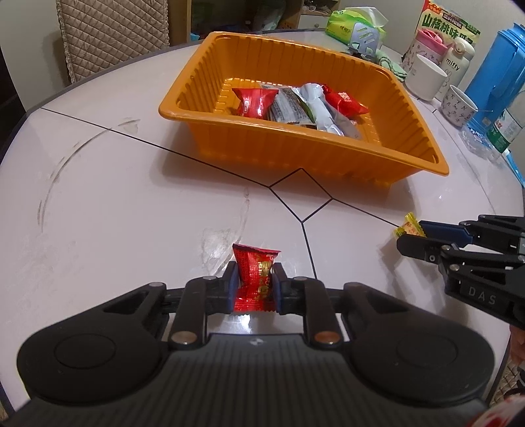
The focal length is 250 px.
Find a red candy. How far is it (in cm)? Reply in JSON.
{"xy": [254, 292], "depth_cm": 14.6}
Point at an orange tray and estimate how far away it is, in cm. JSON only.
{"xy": [250, 62], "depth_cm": 30.2}
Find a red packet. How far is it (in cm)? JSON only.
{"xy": [341, 101], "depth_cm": 27.6}
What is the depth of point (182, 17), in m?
0.666
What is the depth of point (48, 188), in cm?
19.0
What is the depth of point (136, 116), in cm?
25.8
